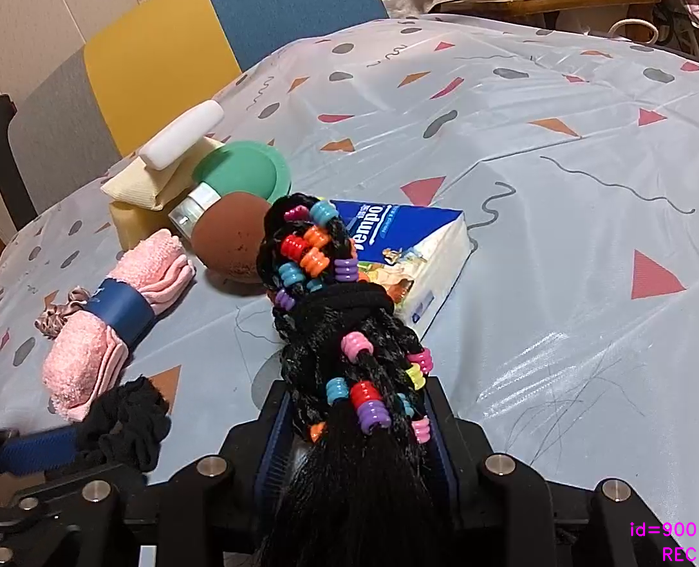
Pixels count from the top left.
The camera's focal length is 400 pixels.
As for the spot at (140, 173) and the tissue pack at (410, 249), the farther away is the spot at (140, 173).
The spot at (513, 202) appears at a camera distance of 18.2 cm.
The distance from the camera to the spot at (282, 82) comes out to 47.8 cm.
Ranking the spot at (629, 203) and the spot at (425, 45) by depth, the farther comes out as the spot at (425, 45).
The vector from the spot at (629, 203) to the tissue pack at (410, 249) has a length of 11.6 cm.
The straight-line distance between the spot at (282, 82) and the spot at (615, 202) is 45.1 cm.
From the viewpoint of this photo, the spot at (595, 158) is 18.7 cm away.
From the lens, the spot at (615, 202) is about 15.8 cm away.
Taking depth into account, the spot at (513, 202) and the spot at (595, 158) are 6.7 cm apart.
